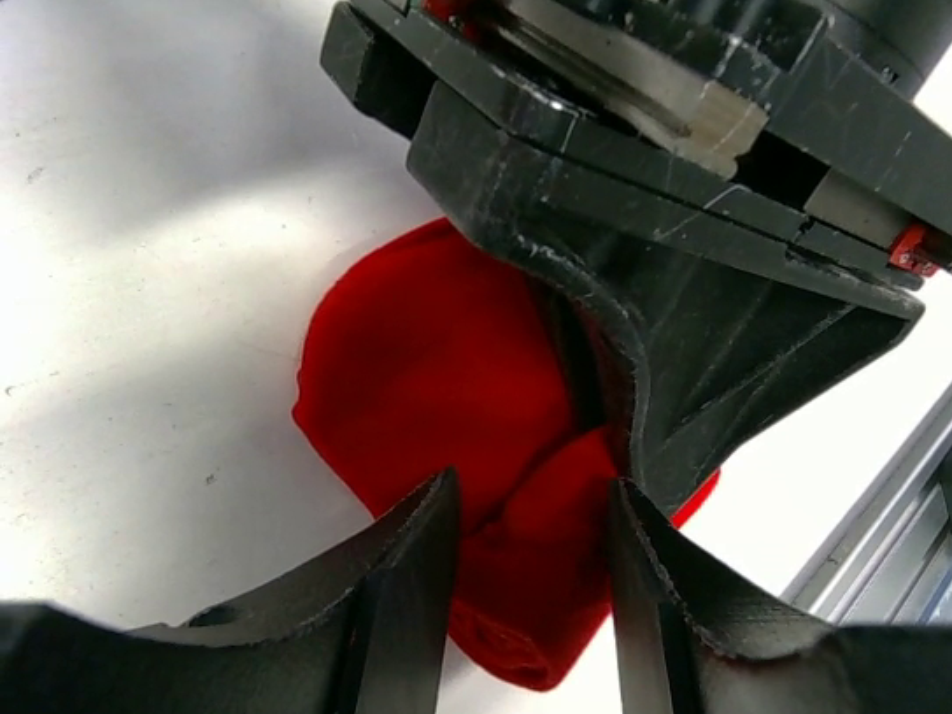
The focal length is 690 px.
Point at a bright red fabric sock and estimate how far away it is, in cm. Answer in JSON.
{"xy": [430, 372], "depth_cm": 15.1}
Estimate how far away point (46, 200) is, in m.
0.116
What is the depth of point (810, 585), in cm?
26.7
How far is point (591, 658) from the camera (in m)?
0.193
